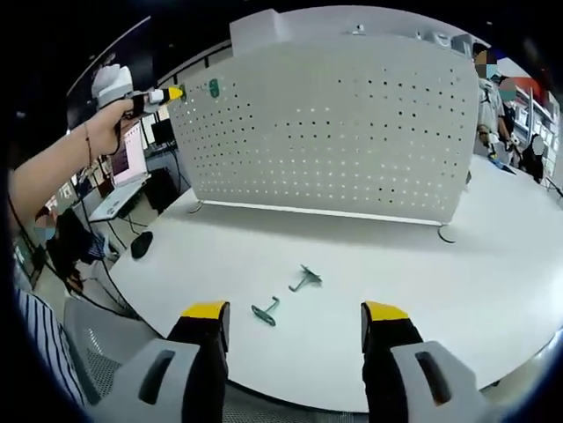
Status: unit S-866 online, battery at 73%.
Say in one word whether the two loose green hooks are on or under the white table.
On
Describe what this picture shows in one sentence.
A wide-angle view from a gripper shows a pegboard standing on a white table with two small green hooks lying in front of it, while a person's arm at the left holds a yellow-tipped tool up to the board.
Can you tell how far the bench at column 369, row 291 is from the camera? Give it in cm.
Approximately 25.4 cm
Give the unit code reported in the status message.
S-866
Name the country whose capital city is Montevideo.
Montevideo is the capital of Uruguay.
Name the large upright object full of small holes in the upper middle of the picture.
A pegboard
